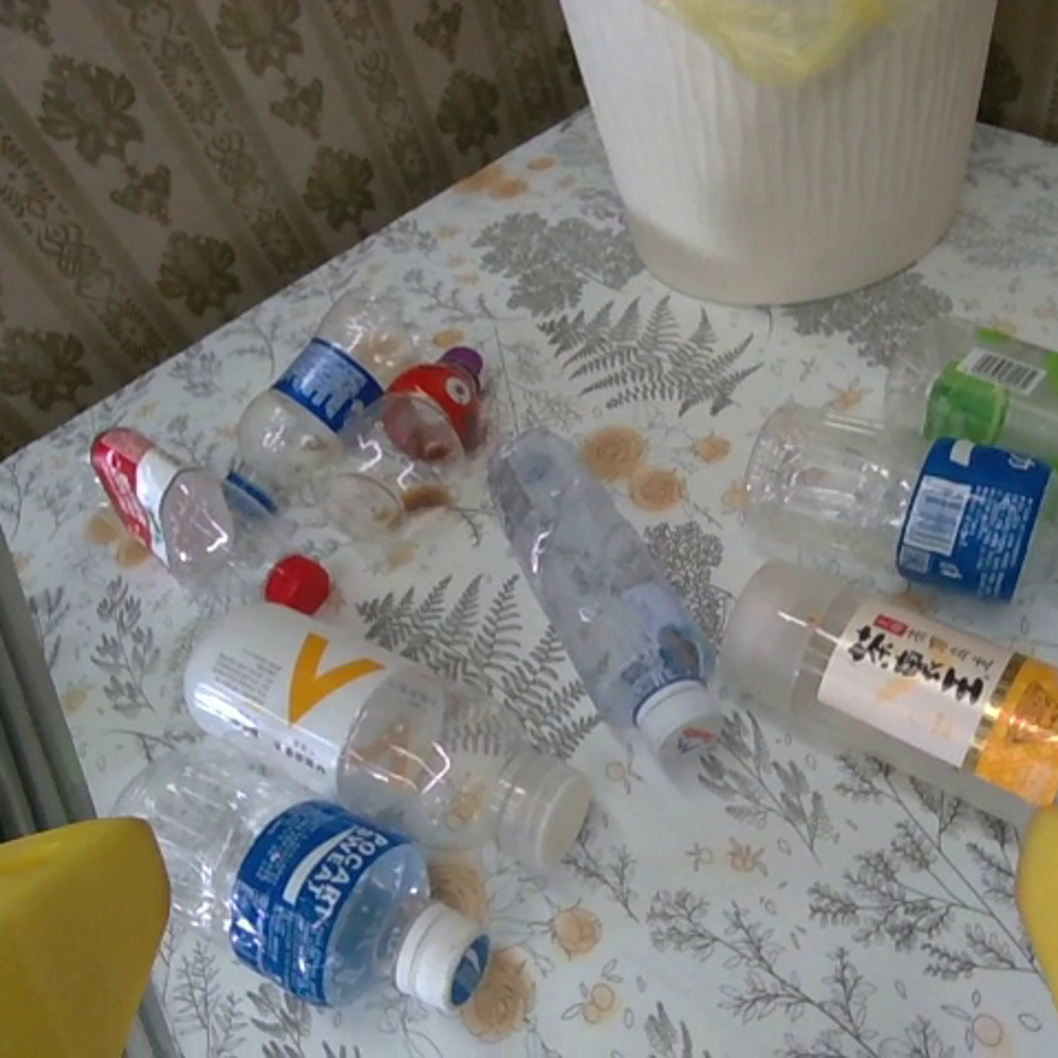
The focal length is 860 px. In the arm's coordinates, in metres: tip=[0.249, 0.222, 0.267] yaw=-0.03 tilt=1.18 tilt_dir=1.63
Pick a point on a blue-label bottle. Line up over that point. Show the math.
Blue-label bottle: pixel (314, 893)
Spot straight below the gripper: below the picture
Gap right in the picture ≈ -0.139 m
Gap up in the picture ≈ 0.069 m
Picture right, in the arm's axes = (cos(yaw), sin(yaw)) = (cos(-0.03), sin(-0.03)) = (1.000, -0.030)
Picture up, in the arm's axes = (-sin(yaw), cos(yaw)) = (0.030, 1.000)
Move = gap right × picture right + gap up × picture up = -0.139 × (1.000, -0.030) + 0.069 × (0.030, 1.000) = (-0.137, 0.073) m
Target = tip + move = (0.249, 0.222) + (-0.137, 0.073) = (0.112, 0.295) m
Length of the move = √((-0.137)² + 0.073²) = 0.155 m
Lined up already (within 0.02 m)? 0.155 ≥ 0.02, so no
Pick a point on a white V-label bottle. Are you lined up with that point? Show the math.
White V-label bottle: pixel (314, 682)
Spot straight below the gripper: below the picture
Gap right in the picture ≈ -0.153 m
Gap up in the picture ≈ 0.152 m
Picture right, in the arm's axes = (cos(yaw), sin(yaw)) = (cos(-0.03), sin(-0.03)) = (1.000, -0.030)
Picture up, in the arm's axes = (-sin(yaw), cos(yaw)) = (0.030, 1.000)
Move = gap right × picture right + gap up × picture up = -0.153 × (1.000, -0.030) + 0.152 × (0.030, 1.000) = (-0.148, 0.157) m
Target = tip + move = (0.249, 0.222) + (-0.148, 0.157) = (0.101, 0.379) m
Length of the move = √((-0.148)² + 0.157²) = 0.216 m
Lined up (within 0.02 m)? 0.216 ≥ 0.02, so no
